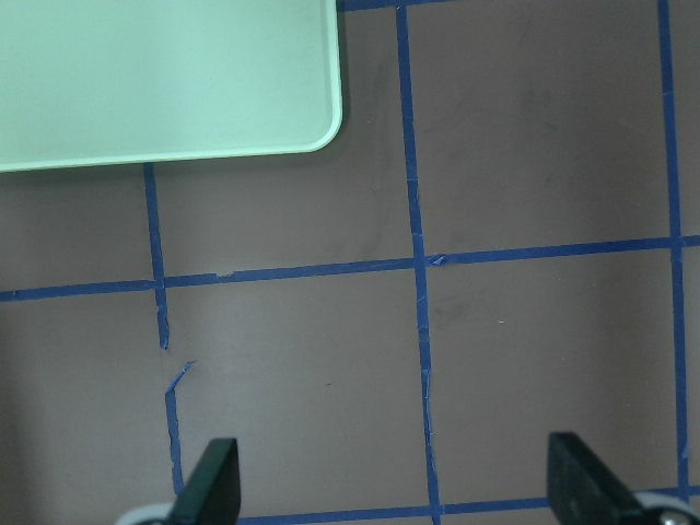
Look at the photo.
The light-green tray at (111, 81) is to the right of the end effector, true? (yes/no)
No
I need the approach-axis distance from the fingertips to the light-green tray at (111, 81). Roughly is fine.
0.32 m
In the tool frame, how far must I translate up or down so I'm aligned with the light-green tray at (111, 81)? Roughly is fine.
0.19 m up
